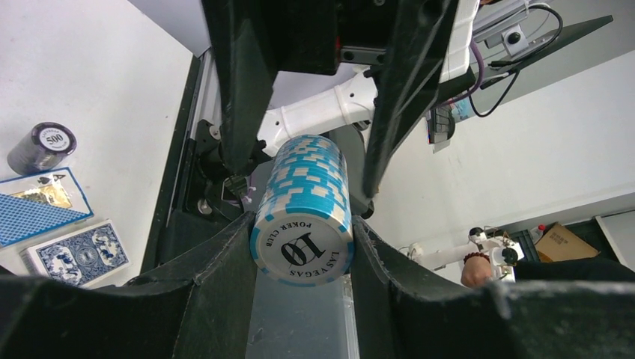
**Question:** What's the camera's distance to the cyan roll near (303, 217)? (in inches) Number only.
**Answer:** 4.5

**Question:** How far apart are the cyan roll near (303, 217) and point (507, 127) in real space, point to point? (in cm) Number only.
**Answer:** 268.5

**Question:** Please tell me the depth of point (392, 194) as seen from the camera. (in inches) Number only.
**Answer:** 105.3

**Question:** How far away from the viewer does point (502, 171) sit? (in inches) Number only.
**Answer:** 89.6

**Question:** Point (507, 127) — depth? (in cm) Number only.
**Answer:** 236.0

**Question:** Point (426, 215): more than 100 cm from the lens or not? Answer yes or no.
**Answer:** yes

